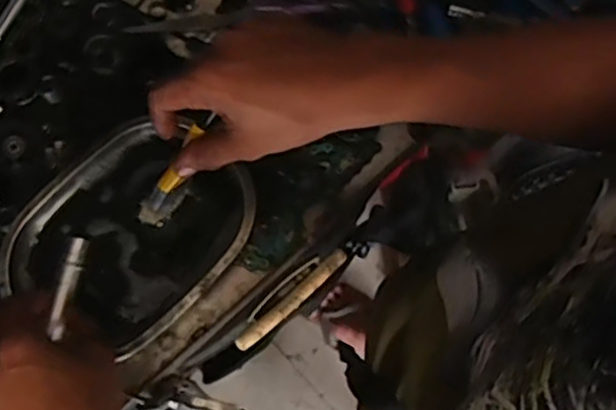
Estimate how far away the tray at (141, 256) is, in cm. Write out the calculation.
Edge pixels: (154, 131), (1, 294)
Actual size: about 18.8 cm
Size in pixels = sqrt((154 - 1)^2 + (294 - 131)^2) = 224 px
Focal length: about 680 px
Depth = focal length * actual size / size in pixels = 680 * 18.8 / 224 = 57.1 cm
